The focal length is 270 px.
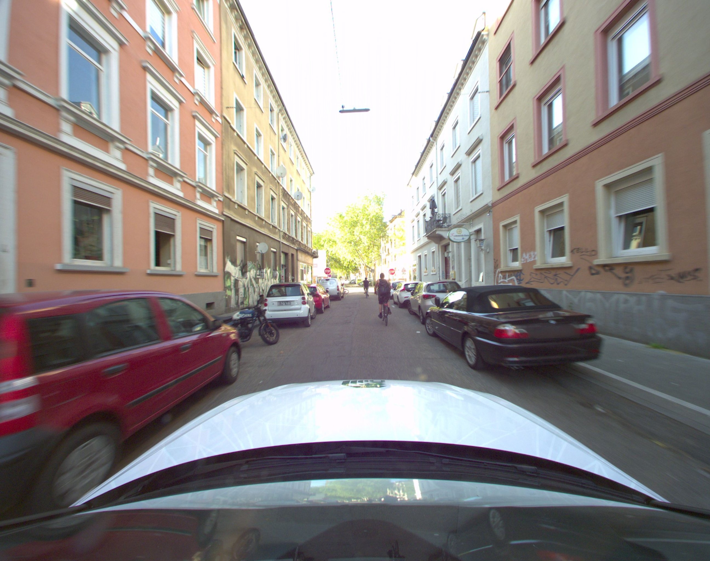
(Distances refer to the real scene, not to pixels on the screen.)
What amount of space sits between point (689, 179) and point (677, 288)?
1885 millimetres

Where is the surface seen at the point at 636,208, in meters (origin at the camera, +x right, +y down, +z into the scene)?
(5.95, -1.51, 5.72)

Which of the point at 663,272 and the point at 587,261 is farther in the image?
the point at 587,261

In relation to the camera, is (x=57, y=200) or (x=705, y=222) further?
(x=57, y=200)

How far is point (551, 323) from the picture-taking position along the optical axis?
376 cm

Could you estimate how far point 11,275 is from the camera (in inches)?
184

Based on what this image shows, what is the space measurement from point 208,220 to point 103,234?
4.11 meters

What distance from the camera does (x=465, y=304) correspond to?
5.00m

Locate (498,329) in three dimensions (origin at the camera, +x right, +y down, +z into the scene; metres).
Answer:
(2.06, 0.75, 3.96)

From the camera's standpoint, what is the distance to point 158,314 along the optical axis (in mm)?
2718

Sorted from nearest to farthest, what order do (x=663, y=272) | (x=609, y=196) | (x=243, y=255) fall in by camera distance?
(x=663, y=272)
(x=609, y=196)
(x=243, y=255)

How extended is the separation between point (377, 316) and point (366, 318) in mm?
691

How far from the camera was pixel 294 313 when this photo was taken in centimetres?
886

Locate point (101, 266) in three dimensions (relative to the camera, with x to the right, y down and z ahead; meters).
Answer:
(-6.26, -0.31, 6.44)

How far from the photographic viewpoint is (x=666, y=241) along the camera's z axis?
497cm

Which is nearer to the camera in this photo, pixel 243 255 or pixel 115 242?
pixel 115 242

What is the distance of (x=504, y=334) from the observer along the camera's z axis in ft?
12.6

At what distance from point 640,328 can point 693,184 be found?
2.70 meters

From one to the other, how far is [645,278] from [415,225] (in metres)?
23.6

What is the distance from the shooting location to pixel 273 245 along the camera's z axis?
18520 millimetres

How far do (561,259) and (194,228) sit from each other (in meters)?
12.3

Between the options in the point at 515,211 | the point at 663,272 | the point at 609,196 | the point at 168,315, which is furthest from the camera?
the point at 515,211

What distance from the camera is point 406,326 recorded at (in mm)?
8607
